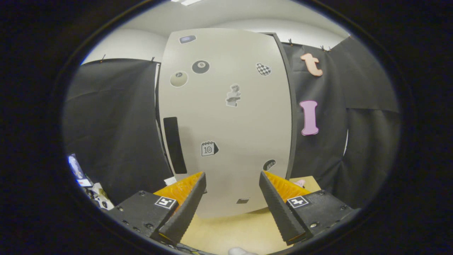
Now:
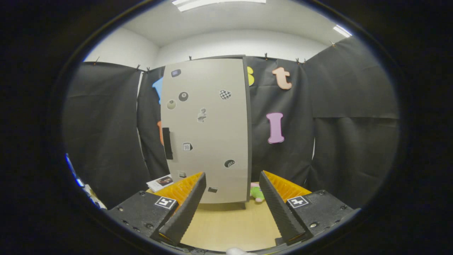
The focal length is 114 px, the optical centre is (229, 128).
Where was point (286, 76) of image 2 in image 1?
[316, 62]
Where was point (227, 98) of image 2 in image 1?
[266, 75]
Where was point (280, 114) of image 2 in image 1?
[314, 103]
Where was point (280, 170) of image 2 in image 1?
[312, 165]
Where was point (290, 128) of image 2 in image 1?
[324, 119]
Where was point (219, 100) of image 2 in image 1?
[257, 75]
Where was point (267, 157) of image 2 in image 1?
[299, 150]
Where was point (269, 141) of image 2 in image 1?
[303, 132]
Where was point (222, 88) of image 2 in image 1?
[258, 61]
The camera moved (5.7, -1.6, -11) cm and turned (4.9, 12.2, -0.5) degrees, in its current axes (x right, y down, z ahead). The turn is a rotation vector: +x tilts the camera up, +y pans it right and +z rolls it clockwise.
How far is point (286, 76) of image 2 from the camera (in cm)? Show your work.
Match in image 1: (316, 62)
Lens distortion: too large to triangulate
Depth: about 92.3 cm
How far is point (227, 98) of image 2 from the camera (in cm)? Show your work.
Match in image 1: (266, 75)
Lens distortion: too large to triangulate
Depth: about 43.8 cm
